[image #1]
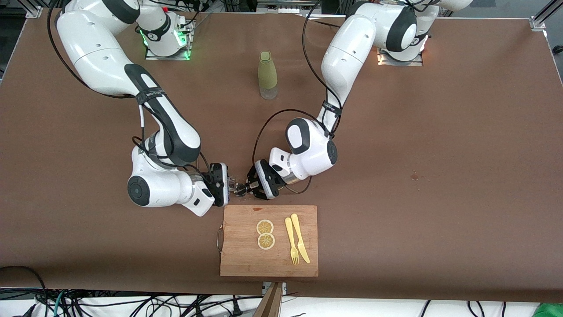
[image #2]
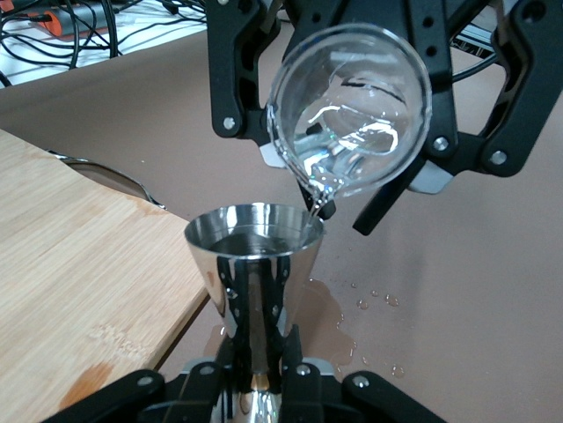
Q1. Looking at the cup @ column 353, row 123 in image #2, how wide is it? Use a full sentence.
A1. The estimated width of the cup @ column 353, row 123 in image #2 is 5.9 centimetres.

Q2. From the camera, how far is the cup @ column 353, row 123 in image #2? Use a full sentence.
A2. The image puts the cup @ column 353, row 123 in image #2 at a depth of 12.9 centimetres.

